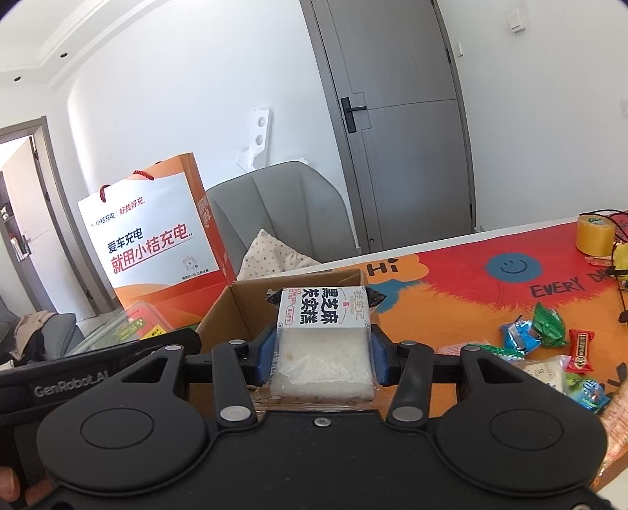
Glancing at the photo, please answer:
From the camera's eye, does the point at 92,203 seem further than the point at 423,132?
No

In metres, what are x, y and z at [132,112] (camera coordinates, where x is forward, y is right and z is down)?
(1.639, -1.406, -1.086)

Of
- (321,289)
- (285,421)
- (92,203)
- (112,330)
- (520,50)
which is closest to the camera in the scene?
(285,421)

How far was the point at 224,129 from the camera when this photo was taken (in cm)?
171.5

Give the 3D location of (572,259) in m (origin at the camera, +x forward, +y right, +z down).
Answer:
(0.345, 0.404, 0.002)

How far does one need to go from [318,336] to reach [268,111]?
5.957 feet

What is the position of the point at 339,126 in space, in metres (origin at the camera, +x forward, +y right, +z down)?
(1.692, 0.108, -0.820)

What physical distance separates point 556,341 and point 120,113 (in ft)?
8.43

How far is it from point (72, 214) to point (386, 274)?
9.261 ft

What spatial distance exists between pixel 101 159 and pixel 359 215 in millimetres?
2124

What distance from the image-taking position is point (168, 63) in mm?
1495

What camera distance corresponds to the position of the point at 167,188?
369 mm

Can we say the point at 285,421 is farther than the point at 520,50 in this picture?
No

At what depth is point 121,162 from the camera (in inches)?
71.12

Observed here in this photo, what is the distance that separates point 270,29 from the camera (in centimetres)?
141.5

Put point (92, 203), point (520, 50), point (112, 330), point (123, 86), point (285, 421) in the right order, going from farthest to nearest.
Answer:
1. point (123, 86)
2. point (520, 50)
3. point (92, 203)
4. point (112, 330)
5. point (285, 421)

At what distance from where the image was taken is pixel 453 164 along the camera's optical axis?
1736 mm

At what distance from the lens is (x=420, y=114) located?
1614 mm

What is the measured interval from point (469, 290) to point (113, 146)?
2482 mm

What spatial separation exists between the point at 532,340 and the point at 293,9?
6.673ft

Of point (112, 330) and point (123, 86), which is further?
point (123, 86)

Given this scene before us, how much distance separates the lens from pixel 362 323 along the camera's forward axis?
0.415 ft

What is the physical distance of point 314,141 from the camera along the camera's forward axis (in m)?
1.74
